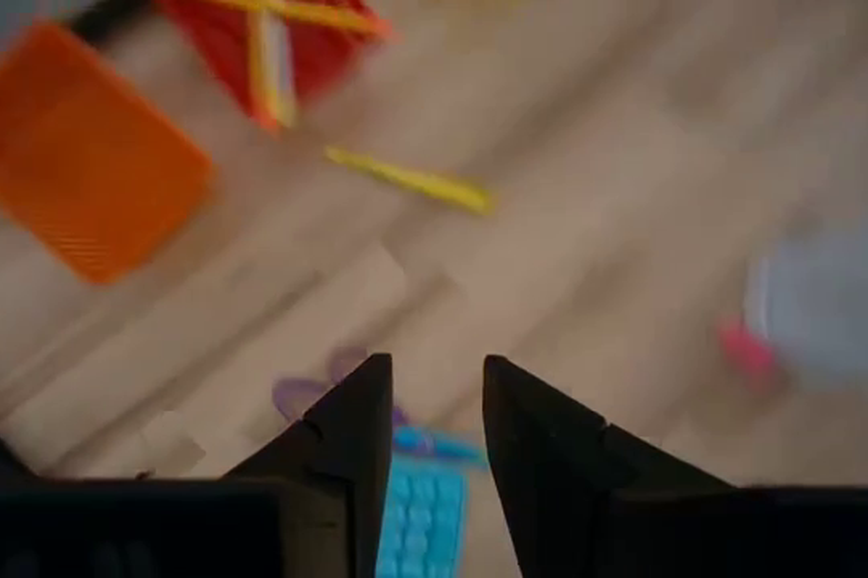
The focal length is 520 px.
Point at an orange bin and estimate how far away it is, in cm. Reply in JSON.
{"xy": [47, 129], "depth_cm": 38.2}
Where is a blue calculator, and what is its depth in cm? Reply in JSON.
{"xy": [426, 492], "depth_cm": 38.4}
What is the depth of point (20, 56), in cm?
33.9
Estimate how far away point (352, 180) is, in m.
0.41
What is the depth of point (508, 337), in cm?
42.0
